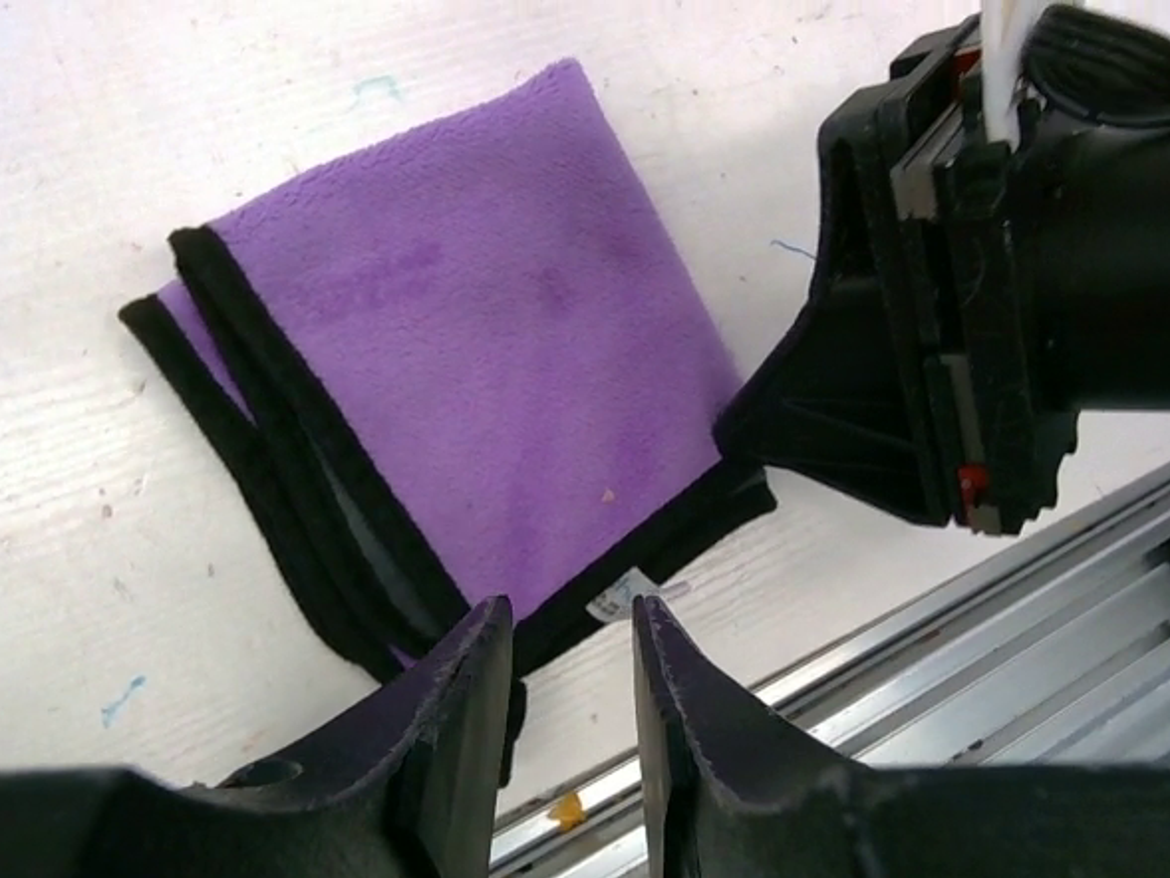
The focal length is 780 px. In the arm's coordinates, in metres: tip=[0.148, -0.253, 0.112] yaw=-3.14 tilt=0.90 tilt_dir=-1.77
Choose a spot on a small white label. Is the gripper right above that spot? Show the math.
Small white label: pixel (610, 606)
Where the gripper would land: (512, 574)
Gap right in the image ≈ 0.031 m
Gap up in the image ≈ -0.011 m
Image right, in the arm's axes = (cos(yaw), sin(yaw)) = (cos(-3.14), sin(-3.14)) = (-1.000, -0.002)
Image up, in the arm's axes = (-sin(yaw), cos(yaw)) = (0.002, -1.000)
Move = gap right · image right + gap up · image up = 0.031 · (-1.000, -0.002) + (-0.011) · (0.002, -1.000) = (-0.031, 0.011) m
Goal = tip + move = (0.148, -0.253) + (-0.031, 0.011) = (0.117, -0.242) m
Distance to move = √((-0.031)² + 0.011²) = 0.033 m
Lined up (within 0.02 m)? 0.033 ≥ 0.02, so no
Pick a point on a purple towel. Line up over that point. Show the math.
Purple towel: pixel (447, 346)
Where the gripper would land: (512, 574)
Gap right in the image ≈ -0.020 m
Gap up in the image ≈ 0.068 m
Image right, in the arm's axes = (cos(yaw), sin(yaw)) = (cos(-3.14), sin(-3.14)) = (-1.000, -0.002)
Image up, in the arm's axes = (-sin(yaw), cos(yaw)) = (0.002, -1.000)
Move = gap right · image right + gap up · image up = -0.020 · (-1.000, -0.002) + 0.068 · (0.002, -1.000) = (0.020, -0.068) m
Goal = tip + move = (0.148, -0.253) + (0.020, -0.068) = (0.168, -0.321) m
Distance to move = √(0.020² + (-0.068)²) = 0.071 m
Lined up before the move (within 0.02 m)? 0.071 ≥ 0.02, so no
